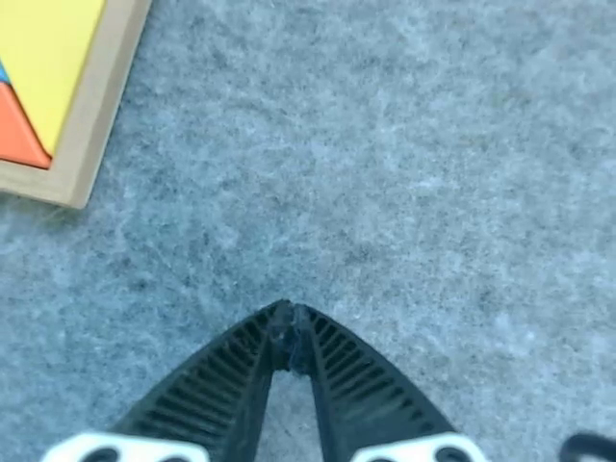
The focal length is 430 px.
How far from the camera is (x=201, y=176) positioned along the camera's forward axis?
144mm

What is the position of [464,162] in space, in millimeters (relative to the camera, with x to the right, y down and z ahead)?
(47, -22, 140)

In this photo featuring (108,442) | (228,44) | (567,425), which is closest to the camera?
(108,442)

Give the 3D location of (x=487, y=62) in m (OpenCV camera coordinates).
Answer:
(0.056, -0.056, 0.145)

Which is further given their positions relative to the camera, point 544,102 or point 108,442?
point 544,102

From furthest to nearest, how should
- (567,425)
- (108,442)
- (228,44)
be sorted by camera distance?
(228,44) → (567,425) → (108,442)

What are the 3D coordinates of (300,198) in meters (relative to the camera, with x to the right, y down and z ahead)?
(-0.006, -0.011, 0.141)

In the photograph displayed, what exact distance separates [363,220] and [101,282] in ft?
0.284

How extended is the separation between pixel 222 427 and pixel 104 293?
3.04 inches

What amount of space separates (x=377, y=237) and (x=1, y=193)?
12.7cm

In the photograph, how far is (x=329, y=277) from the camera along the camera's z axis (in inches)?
5.37

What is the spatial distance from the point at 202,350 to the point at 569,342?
107 mm

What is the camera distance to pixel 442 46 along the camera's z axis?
0.147m

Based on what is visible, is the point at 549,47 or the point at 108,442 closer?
the point at 108,442

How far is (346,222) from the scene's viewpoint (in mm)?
139

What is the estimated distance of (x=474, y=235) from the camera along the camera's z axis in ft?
0.448

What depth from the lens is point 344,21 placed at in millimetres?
150

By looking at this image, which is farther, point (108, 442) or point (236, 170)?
point (236, 170)

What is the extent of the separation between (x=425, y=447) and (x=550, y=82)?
0.406 ft

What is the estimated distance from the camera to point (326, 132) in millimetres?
144

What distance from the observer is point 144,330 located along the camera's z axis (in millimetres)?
137

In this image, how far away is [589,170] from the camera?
0.138 m
